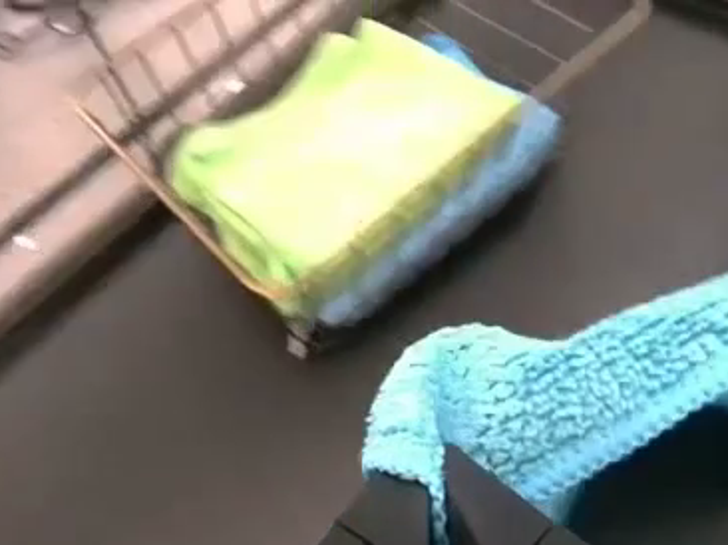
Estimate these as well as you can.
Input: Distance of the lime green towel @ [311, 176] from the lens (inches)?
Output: 16
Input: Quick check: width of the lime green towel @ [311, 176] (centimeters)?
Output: 20
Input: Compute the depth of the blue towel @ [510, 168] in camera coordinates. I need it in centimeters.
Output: 43
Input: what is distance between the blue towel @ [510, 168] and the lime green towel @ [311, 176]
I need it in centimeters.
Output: 13
